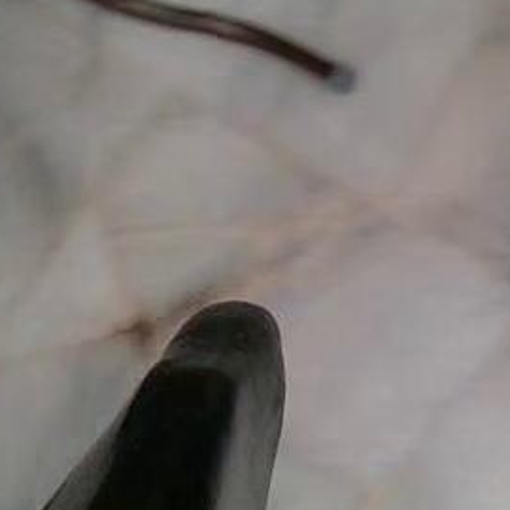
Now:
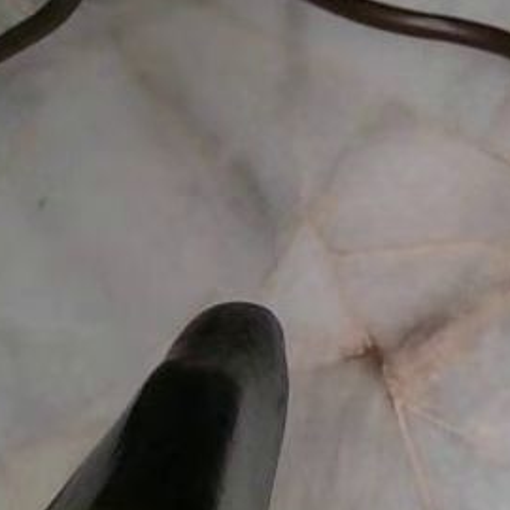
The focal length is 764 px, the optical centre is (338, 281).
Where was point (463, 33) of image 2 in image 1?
[221, 28]
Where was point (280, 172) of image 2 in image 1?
[69, 158]
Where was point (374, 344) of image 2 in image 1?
[142, 319]
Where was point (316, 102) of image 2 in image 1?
[107, 93]
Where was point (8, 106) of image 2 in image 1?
out of view
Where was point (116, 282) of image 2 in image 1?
out of view
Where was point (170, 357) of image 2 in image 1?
on the gripper
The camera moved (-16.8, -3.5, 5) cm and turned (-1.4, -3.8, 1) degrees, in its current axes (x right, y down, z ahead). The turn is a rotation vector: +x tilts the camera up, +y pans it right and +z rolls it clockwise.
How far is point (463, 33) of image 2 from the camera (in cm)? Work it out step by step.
Same point in image 1: (221, 28)
Lens distortion: small
Without the rotation = (221, 28) rotated by (1.4, 3.8, -1) degrees = (267, 11)
Shift in x = 267 - 463 = -196 px
Pixels from centre = 267 - 338 = -71 px
Depth = (focal length * move right - pixels from centre * move ahead) / shift = (764 * (-16.8) - (-71) * 5) / (-196) = (-12835.2 - (-355)) / (-196) = -12480.2 / (-196) = 63.7 cm
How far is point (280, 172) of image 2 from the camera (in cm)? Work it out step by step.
Same point in image 1: (69, 158)
Lens distortion: small
Without the rotation = (69, 158) rotated by (1.4, 3.8, -1) degrees = (122, 146)
Shift in x = 122 - 280 = -158 px
Pixels from centre = 122 - 338 = -216 px
Depth = (focal length * move right - pixels from centre * move ahead) / shift = (764 * (-16.8) - (-216) * 5) / (-158) = (-12835.2 - (-1080)) / (-158) = -11755.2 / (-158) = 74.4 cm
